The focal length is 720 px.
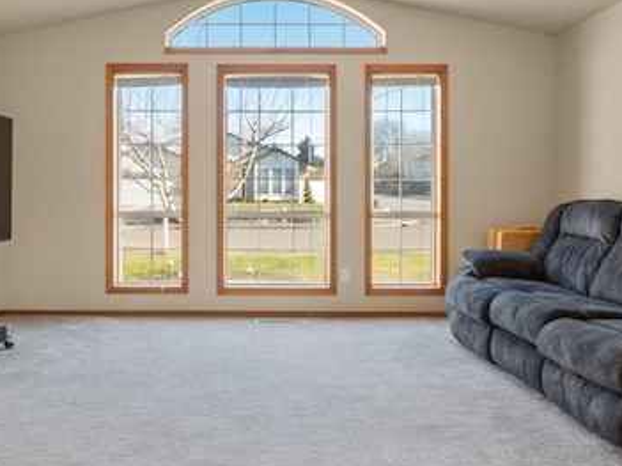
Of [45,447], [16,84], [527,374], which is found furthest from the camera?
[16,84]

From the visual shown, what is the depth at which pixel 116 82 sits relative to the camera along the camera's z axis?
610cm

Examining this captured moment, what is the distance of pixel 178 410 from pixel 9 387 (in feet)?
3.52

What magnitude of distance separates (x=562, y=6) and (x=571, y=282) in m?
2.14

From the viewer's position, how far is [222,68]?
609cm

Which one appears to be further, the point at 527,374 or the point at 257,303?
the point at 257,303

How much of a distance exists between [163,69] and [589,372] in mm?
4274

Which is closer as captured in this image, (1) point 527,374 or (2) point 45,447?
(2) point 45,447

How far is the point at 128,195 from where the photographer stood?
6.18 meters

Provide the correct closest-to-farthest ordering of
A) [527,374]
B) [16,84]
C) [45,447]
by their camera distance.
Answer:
[45,447], [527,374], [16,84]

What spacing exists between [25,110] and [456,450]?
4.64m

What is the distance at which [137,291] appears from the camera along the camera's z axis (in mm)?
6146

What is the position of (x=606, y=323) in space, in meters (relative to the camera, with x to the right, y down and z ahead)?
(1.43, 0.43, 3.61)

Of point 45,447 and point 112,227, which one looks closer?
point 45,447

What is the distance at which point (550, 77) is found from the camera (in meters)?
6.34

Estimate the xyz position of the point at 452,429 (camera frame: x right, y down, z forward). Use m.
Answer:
(0.64, 0.89, 3.39)

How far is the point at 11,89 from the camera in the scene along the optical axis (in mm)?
6016

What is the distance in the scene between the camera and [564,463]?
3.00 m

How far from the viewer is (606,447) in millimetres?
3185

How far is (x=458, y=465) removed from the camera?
9.71 feet

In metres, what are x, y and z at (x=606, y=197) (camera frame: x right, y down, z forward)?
(2.17, -0.27, 5.42)

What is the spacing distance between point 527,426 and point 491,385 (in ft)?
2.27

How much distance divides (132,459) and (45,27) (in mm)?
4356
